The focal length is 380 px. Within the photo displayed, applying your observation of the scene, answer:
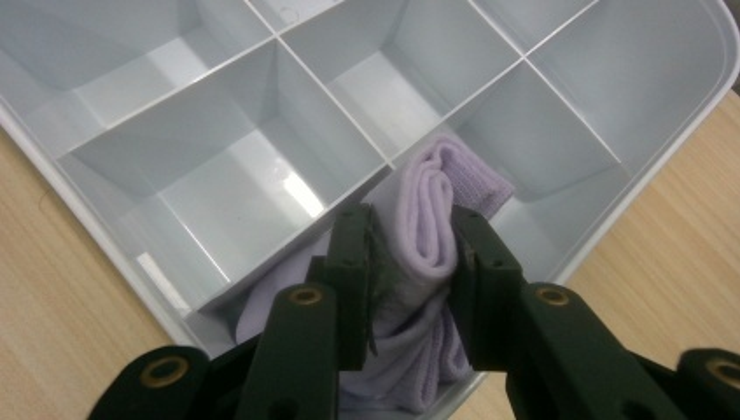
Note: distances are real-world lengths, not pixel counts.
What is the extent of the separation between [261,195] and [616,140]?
183mm

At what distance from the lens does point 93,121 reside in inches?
6.60

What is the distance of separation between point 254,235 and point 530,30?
0.640 ft

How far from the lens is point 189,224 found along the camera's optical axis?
165 mm

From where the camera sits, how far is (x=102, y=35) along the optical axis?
158 mm

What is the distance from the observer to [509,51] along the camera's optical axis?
0.524ft

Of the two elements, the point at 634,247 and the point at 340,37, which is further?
the point at 634,247

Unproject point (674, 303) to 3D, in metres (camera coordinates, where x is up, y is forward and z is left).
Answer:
(-0.052, 0.211, -0.170)

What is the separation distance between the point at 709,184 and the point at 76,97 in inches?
13.94

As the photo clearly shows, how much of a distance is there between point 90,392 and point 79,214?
9.9 cm

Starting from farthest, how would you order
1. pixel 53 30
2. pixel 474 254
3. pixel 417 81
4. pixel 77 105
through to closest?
pixel 417 81, pixel 77 105, pixel 53 30, pixel 474 254

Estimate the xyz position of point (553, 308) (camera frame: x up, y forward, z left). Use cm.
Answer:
(-1.6, 6.3, -3.0)

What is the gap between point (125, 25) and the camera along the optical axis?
0.161 meters

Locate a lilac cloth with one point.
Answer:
(438, 217)

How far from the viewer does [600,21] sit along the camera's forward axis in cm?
19.4

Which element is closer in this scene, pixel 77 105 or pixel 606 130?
pixel 77 105

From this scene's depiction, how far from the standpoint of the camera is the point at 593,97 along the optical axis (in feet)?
0.709

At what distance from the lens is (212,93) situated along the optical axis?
0.451 feet
